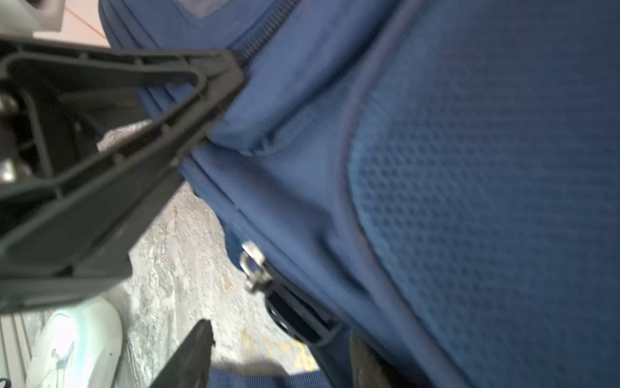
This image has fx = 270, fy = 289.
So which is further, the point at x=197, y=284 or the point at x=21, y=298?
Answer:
The farther one is the point at x=197, y=284.
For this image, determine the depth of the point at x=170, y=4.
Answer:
11.4 centimetres from the camera.
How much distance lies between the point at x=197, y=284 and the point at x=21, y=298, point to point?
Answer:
About 15.8 centimetres, straight-line.
